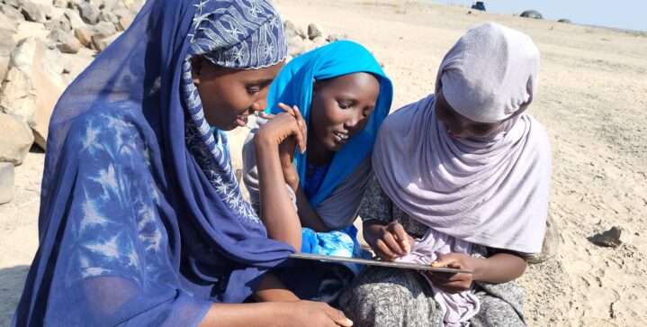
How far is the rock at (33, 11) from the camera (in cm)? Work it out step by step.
Opposite edges: (21, 11), (44, 11)
Actual size ~ 33.2 cm
Size in pixels = 44 - 21 = 23 px
Focal length ~ 560 px
Depth = focal length * actual size / size in pixels = 560 * 33.2 / 23 = 808.3 cm
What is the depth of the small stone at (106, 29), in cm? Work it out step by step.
Opposite edges: (93, 27), (116, 30)
Actual size ~ 32.7 cm
Size in pixels = sqrt((116 - 93)**2 + (30 - 27)**2) = 23 px
Depth = focal length * actual size / size in pixels = 560 * 32.7 / 23 = 796.2 cm
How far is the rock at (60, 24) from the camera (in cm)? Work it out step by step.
Opposite edges: (45, 23), (70, 23)
Actual size ~ 34.4 cm
Size in pixels = 70 - 45 = 25 px
Depth = focal length * actual size / size in pixels = 560 * 34.4 / 25 = 770.6 cm
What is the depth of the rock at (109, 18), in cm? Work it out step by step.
Opposite edges: (98, 17), (118, 18)
Actual size ~ 30.0 cm
Size in pixels = sqrt((118 - 98)**2 + (18 - 17)**2) = 20 px
Depth = focal length * actual size / size in pixels = 560 * 30.0 / 20 = 840.0 cm
